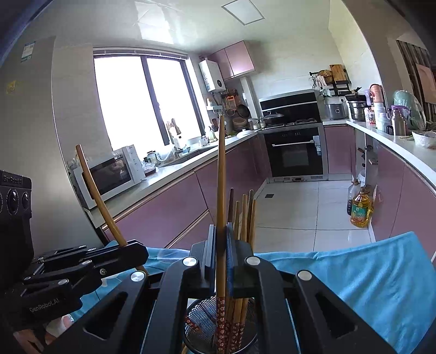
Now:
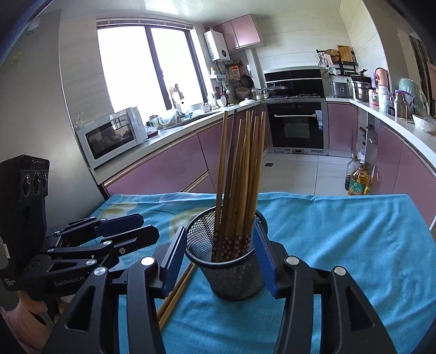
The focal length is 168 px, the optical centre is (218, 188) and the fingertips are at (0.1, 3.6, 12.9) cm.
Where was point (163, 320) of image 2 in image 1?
out of view
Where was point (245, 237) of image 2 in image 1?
[241, 325]
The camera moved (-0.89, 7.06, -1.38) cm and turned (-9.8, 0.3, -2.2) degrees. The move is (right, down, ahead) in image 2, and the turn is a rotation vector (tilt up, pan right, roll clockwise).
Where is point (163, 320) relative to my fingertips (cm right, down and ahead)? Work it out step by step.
Same point in image 1: out of view, so can't triangulate
Estimated depth: about 16.3 cm
Right of the camera: about -7.4 cm
Down from the camera: about 17.8 cm
From the fingertips = (right, down, depth) - fingertips = (-7.4, 17.8, 16.3) - (0.1, 3.6, 12.9) = (-7.5, 14.2, 3.4) cm
Would closing now pinch that exact spot? no
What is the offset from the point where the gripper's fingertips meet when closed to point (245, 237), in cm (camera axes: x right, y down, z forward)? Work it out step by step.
Same point in image 1: (241, 325)
Lens distortion: too large to triangulate
Estimated depth: about 17.3 cm
Right of the camera: about 2.9 cm
Down from the camera: about 5.2 cm
From the fingertips = (right, down, depth) - fingertips = (2.9, 5.2, 17.3) - (0.1, 3.6, 12.9) = (2.8, 1.6, 4.4) cm
Would closing now pinch that exact spot? no
